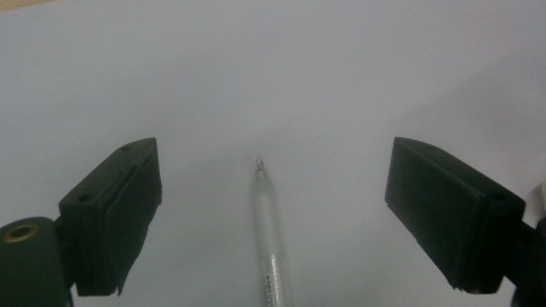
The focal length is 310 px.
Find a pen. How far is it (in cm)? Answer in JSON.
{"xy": [267, 227], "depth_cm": 15.4}
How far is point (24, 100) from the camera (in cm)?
18.6
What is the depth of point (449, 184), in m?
0.073
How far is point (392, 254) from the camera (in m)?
0.158
